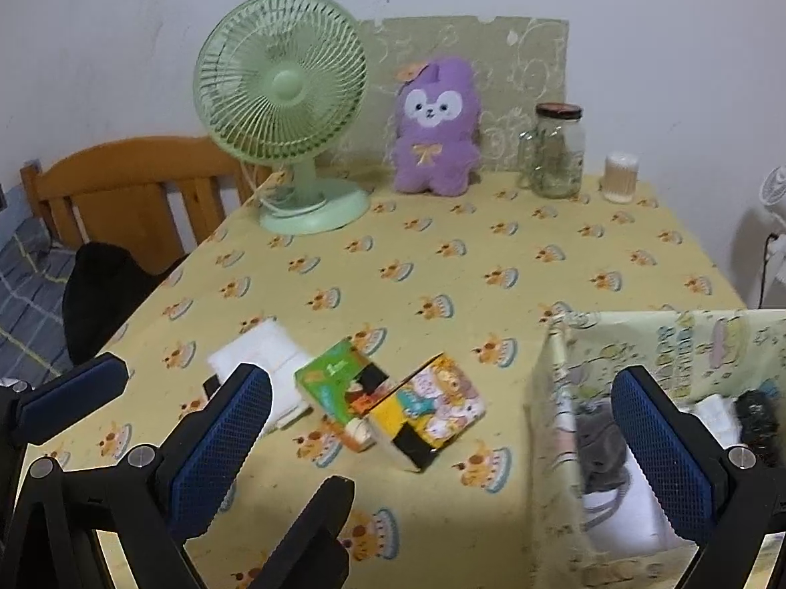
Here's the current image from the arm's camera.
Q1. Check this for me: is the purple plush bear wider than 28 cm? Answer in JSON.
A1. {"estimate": false}

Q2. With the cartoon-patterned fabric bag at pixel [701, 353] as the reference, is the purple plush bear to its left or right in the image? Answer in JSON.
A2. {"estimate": "left"}

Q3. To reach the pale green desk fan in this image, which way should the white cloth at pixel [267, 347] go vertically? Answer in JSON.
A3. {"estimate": "up"}

